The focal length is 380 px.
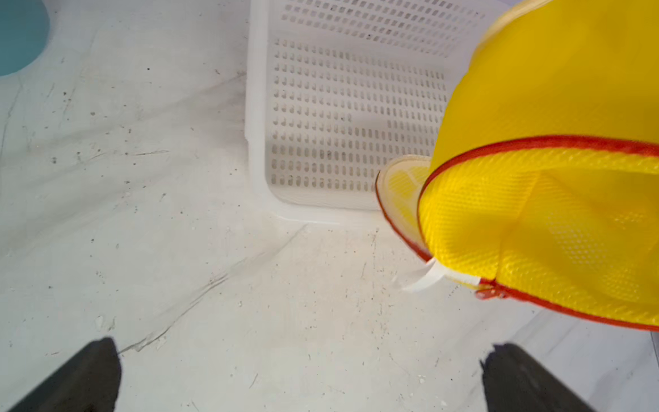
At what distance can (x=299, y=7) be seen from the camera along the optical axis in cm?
42.1

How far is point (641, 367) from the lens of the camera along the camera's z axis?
628 mm

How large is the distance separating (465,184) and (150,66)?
34.2cm

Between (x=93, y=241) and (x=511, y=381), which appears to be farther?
(x=93, y=241)

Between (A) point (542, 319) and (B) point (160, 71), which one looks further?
(A) point (542, 319)

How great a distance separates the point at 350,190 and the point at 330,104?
10.1cm

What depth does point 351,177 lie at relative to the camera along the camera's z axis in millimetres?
461

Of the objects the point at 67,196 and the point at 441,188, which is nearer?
the point at 441,188

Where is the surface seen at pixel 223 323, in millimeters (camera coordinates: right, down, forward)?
(-105, 105, 387)

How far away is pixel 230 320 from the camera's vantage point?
1.280 feet

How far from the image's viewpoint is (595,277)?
0.746 ft

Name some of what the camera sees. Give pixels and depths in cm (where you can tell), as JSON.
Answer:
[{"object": "bag", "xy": [628, 76]}, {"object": "basket", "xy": [261, 76], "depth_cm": 32.2}]

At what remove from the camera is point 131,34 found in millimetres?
377

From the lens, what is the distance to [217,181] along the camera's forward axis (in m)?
0.400

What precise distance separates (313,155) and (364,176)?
0.069m

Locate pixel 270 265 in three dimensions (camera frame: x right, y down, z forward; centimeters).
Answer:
(-6.4, 5.6, 41.4)

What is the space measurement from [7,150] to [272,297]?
0.279 meters

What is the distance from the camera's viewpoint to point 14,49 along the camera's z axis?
0.305 m
